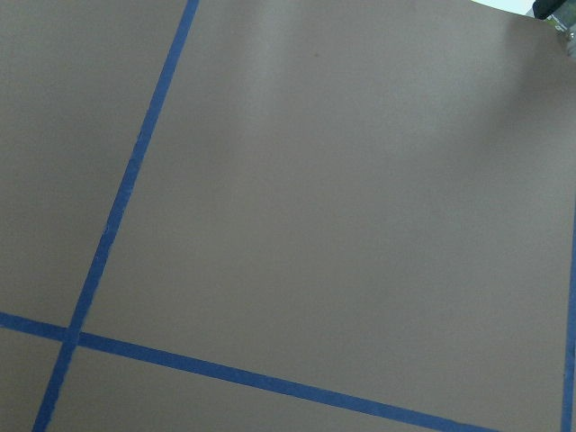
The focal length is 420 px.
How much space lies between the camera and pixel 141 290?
0.32m

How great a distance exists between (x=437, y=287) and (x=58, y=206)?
31.1 cm

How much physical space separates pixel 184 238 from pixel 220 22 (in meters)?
0.20

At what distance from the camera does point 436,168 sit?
379mm

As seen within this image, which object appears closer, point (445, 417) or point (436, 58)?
point (445, 417)

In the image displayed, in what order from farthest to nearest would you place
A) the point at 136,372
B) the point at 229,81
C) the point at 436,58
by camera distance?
the point at 436,58 → the point at 229,81 → the point at 136,372

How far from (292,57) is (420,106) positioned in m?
0.13

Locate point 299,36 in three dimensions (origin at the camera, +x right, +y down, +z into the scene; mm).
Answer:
(10, -169, 388)

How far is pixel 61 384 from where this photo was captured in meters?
0.29

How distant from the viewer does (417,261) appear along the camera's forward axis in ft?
1.17

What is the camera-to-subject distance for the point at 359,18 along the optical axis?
0.40 metres

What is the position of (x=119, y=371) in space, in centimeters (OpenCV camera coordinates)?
(-12.2, 11.0, 30.2)

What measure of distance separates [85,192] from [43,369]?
13.2 cm

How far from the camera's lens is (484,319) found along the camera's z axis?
0.35 m

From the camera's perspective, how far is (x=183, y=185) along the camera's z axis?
33.8 cm

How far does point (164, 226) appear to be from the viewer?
32.9 centimetres

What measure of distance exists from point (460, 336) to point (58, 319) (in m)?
0.31

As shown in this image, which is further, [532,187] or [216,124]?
[532,187]

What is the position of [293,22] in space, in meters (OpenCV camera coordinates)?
(0.005, -0.183, 0.391)

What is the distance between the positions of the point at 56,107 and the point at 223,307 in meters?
0.21

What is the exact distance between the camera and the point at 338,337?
0.33m

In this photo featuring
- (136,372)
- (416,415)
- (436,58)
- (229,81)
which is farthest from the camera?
(436,58)

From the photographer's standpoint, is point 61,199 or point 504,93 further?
point 504,93
